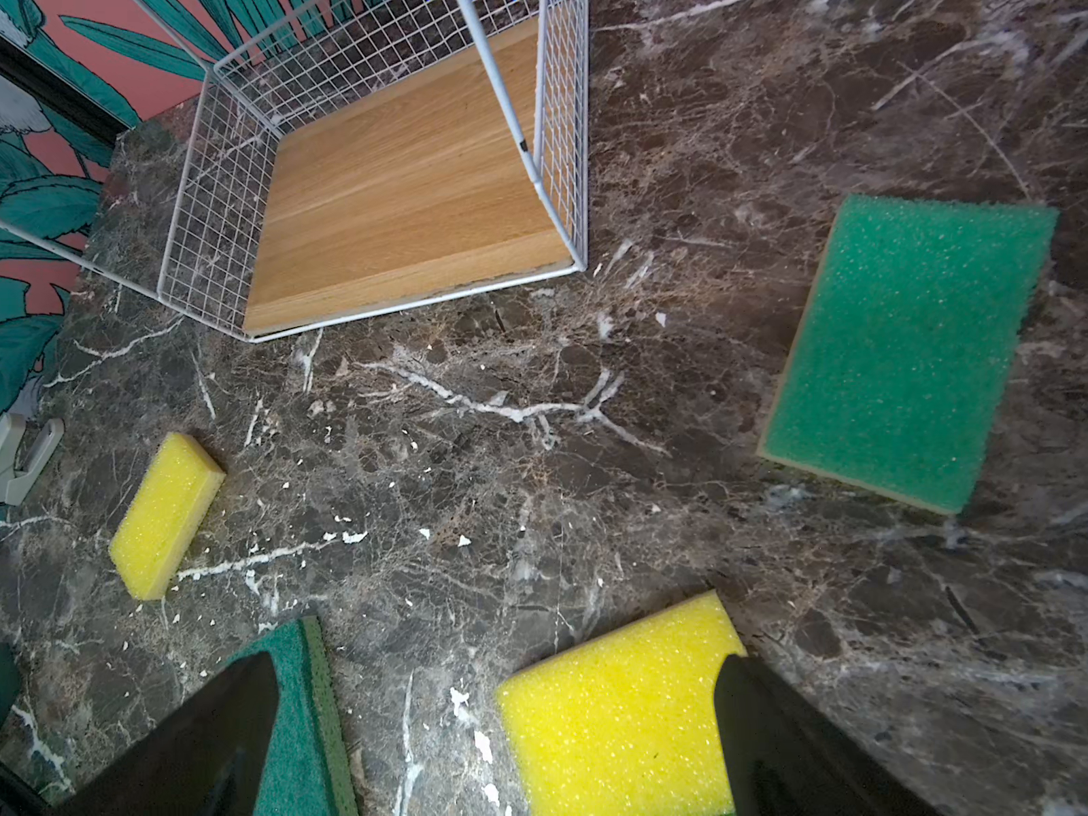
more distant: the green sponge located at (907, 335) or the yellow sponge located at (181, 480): the yellow sponge
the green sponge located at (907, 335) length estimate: 116 mm
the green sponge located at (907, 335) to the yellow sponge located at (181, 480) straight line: 472 mm
